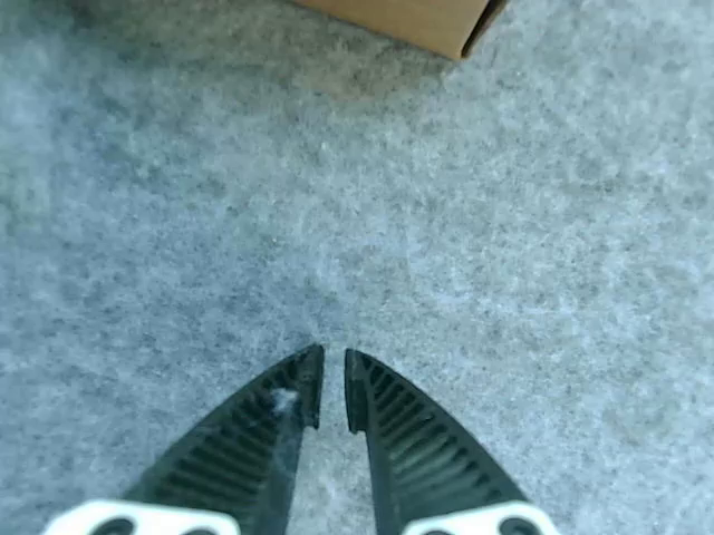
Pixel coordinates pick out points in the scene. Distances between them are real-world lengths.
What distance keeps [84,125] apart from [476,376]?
4.86 inches

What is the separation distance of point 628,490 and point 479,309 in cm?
6.5

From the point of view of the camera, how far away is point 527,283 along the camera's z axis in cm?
14.1

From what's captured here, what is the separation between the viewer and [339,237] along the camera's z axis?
136 mm

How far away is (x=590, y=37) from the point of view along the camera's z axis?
0.491 ft

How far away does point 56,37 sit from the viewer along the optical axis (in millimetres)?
134

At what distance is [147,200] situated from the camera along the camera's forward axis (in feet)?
0.432

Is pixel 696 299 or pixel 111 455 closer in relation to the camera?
pixel 111 455

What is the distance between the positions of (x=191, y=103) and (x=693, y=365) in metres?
0.158

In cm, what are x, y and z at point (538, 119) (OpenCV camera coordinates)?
(4.8, -4.3, 14.6)

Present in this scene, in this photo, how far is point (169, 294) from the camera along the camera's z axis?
130mm

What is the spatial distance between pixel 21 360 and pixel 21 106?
66mm

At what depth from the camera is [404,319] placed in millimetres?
136

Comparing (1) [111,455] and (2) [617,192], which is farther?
(2) [617,192]

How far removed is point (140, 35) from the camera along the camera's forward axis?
0.447ft

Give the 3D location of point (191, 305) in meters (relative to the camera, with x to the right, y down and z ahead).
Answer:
(-0.046, 0.010, 0.130)

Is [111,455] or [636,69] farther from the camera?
[636,69]

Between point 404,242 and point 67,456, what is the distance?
0.100 m

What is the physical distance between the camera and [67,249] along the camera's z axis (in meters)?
0.128

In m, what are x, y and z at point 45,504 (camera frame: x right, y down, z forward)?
(-0.078, 0.057, 0.120)
